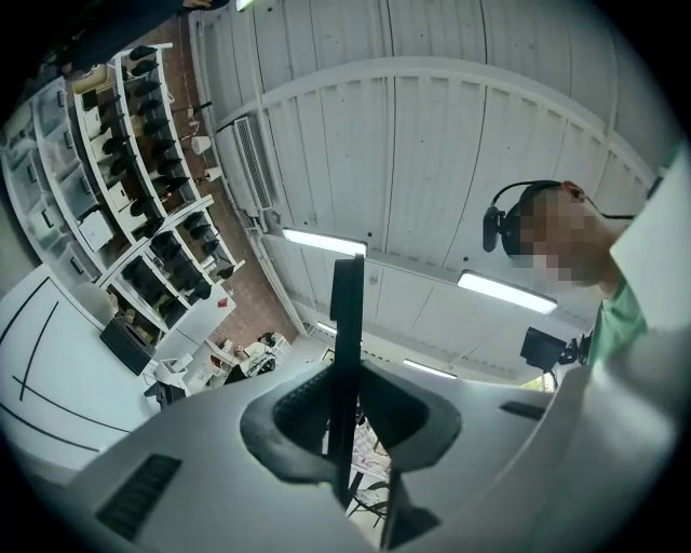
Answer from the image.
distance from camera to the point at x=326, y=203 = 2.09 m
the point at x=253, y=313 distance from lens = 3.59 m
distance to the point at x=300, y=260 minus distance to the point at x=225, y=243 = 0.73 m
measured depth of the point at x=215, y=239 = 1.79 m
the point at x=424, y=310 distance to camera = 2.51 m
the point at x=378, y=274 depth from viewpoint = 2.50 m
